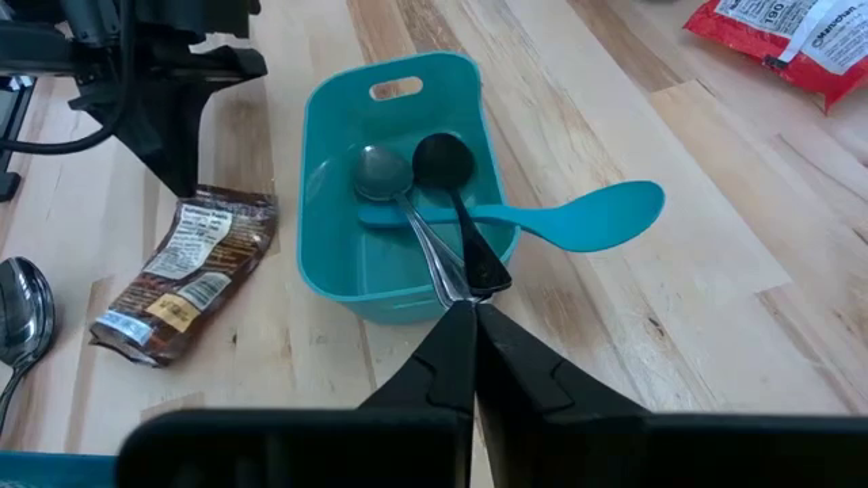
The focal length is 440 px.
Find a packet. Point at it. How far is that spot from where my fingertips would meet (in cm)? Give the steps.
Where the fingertips would meet: pixel (477, 322), depth ~ 10.9 cm
Packet: pixel (206, 258), depth ~ 27.7 cm
Ahead = object depth - fingertip depth = 27.7 - 10.9 = 16.8 cm
Right of the fingertips ~ -15.4 cm
Down from the fingertips ~ -1.2 cm
Straight-line distance = sqrt(ahead**2 + right**2 + down**2) = sqrt(16.8**2 + (-15.4)**2 + (-1.2)**2) = 22.8 cm
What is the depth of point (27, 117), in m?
0.412
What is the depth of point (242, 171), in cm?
32.9
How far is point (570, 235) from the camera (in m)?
0.195
